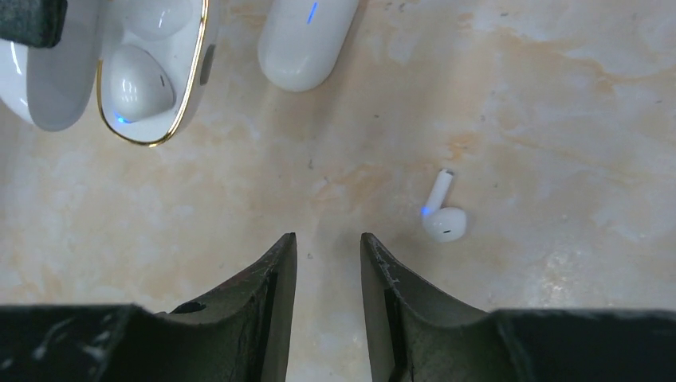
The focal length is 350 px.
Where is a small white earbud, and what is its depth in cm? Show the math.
Pixel: (142, 91)
Edges: (125, 45), (149, 116)
Size in pixels = sqrt((149 - 125)^2 + (116 - 45)^2) = 75 px
Real size: about 1.8 cm
Depth = focal length * real size / size in pixels = 350 * 1.8 / 75 = 8.4 cm
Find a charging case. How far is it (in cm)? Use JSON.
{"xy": [50, 76], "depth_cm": 7.6}
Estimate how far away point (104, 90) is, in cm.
8.7
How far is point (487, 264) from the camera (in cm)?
15.0
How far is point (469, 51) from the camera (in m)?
0.16
